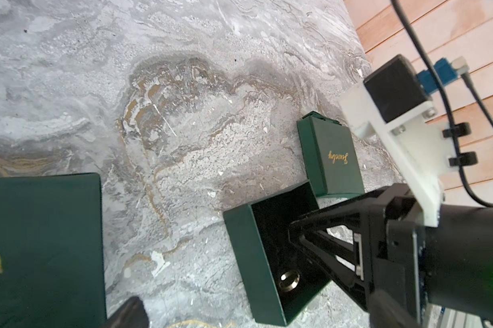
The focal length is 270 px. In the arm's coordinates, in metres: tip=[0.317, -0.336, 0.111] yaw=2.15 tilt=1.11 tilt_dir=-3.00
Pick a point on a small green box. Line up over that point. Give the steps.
Small green box: at (330, 156)
Where the gripper would land: (154, 304)
Error right in the picture ~ 0.164 m
Error up in the picture ~ 0.135 m
Picture right, in the arm's axes = (cos(yaw), sin(yaw)) = (cos(2.15), sin(2.15)) = (-0.547, 0.837)
Picture up, in the arm's axes = (-sin(yaw), cos(yaw)) = (-0.837, -0.547)
Move = error right * picture right + error up * picture up = 0.164 * (-0.547, 0.837) + 0.135 * (-0.837, -0.547) = (-0.203, 0.063) m
Target = tip + move = (0.317, -0.336) + (-0.203, 0.063) = (0.114, -0.273) m
Distance to move = sqrt((-0.203)**2 + 0.063**2) = 0.213 m
Lined up before moving (within 0.02 m)? 0.213 >= 0.02, so no
